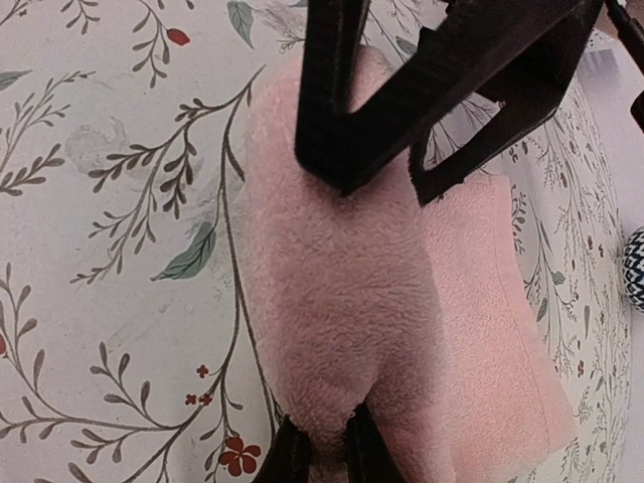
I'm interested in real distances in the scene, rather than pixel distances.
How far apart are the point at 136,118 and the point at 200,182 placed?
35mm

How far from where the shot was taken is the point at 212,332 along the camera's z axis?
0.106 meters

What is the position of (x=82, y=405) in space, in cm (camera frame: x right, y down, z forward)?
(-7.6, 5.2, 8.0)

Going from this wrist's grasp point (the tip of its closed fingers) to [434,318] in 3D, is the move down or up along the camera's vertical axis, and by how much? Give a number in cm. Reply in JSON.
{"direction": "up", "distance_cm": 3.2}

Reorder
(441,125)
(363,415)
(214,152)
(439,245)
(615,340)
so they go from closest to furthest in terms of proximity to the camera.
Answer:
(363,415) < (214,152) < (439,245) < (441,125) < (615,340)

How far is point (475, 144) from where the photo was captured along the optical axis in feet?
0.398

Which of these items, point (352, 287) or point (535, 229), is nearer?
point (352, 287)

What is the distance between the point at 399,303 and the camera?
8.1cm

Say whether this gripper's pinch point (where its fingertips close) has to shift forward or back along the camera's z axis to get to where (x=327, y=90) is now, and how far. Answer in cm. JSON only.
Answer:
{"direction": "back", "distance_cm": 2.7}

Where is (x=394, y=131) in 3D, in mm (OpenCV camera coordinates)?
(13, -20, 61)

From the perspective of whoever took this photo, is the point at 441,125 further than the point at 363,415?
Yes

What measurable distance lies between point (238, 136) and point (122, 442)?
4.57 inches

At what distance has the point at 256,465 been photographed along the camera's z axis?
102 millimetres

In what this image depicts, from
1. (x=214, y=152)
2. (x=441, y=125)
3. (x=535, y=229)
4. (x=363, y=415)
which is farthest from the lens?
(x=535, y=229)

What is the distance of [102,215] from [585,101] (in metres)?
0.591

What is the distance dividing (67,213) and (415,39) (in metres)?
0.213

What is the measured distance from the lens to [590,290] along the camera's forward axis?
0.840 feet

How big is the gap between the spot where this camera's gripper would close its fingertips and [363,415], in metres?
0.022

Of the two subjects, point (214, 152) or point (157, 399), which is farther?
point (214, 152)

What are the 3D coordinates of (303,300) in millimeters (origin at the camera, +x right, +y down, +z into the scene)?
(-5, 14, 79)

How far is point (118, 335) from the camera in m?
0.091

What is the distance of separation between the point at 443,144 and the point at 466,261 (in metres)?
0.070

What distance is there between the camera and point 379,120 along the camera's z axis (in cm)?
6.2

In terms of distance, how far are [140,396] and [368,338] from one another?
0.244 ft

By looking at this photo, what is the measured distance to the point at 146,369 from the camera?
93mm

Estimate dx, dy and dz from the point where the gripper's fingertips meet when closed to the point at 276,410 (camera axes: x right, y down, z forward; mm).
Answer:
(-18, 8, 17)

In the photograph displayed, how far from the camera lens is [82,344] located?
85 millimetres
